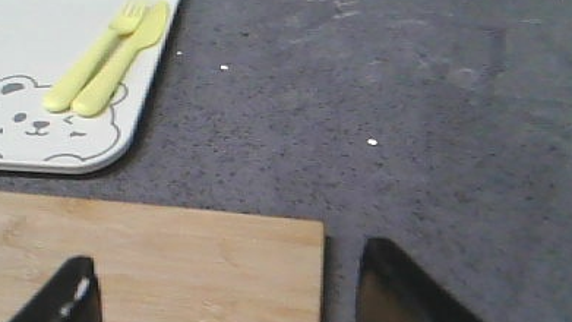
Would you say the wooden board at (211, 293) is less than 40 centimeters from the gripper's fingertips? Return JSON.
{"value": true}
